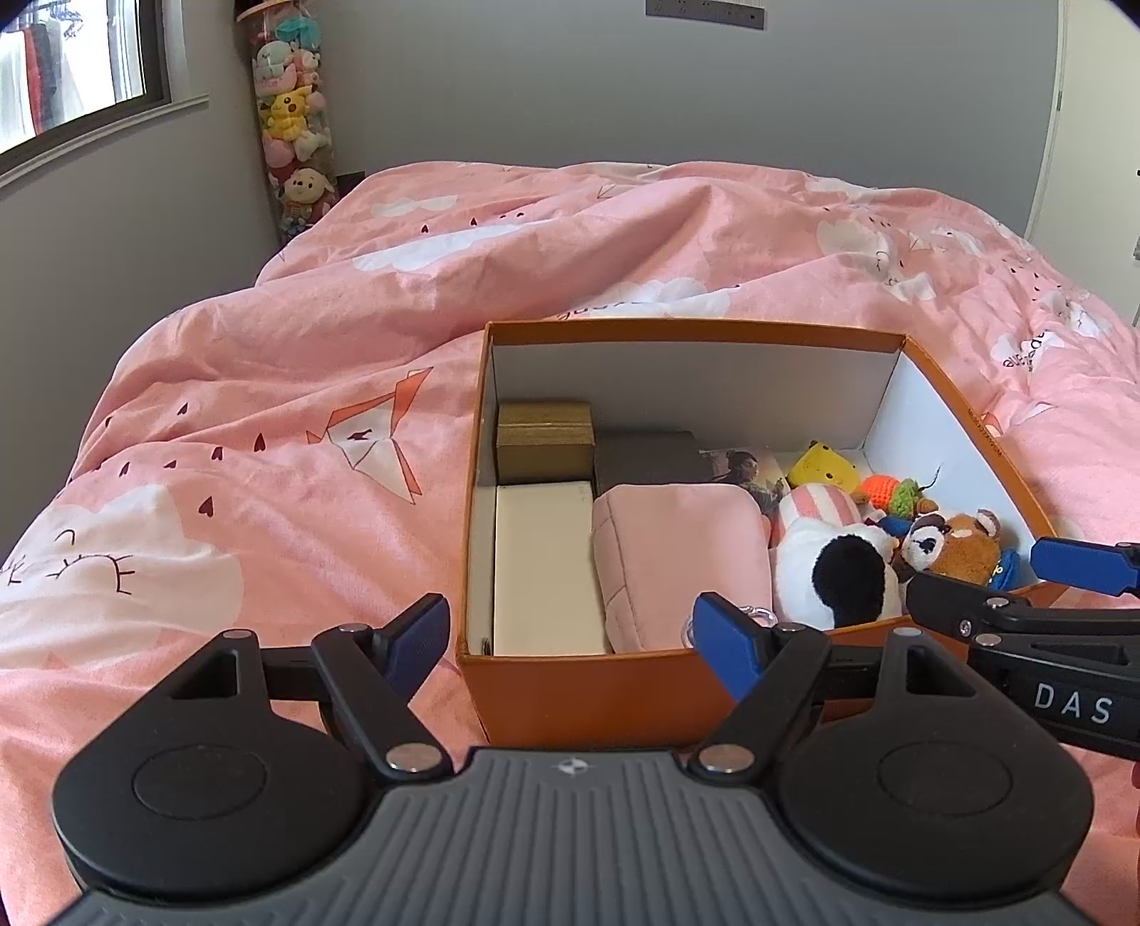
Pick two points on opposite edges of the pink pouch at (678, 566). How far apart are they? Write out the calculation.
Actual size: about 8.8 cm
Edge pixels: (596, 569), (770, 563)
Size in pixels = sqrt((770 - 596)^2 + (569 - 563)^2) = 174 px
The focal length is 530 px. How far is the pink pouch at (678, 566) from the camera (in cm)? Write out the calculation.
Depth = focal length * actual size / size in pixels = 530 * 8.8 / 174 = 26.8 cm
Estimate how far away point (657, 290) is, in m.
0.490
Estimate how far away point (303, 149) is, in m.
1.497
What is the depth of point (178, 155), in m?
1.062
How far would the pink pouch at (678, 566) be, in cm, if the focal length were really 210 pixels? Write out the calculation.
Depth = focal length * actual size / size in pixels = 210 * 8.8 / 174 = 10.6 cm
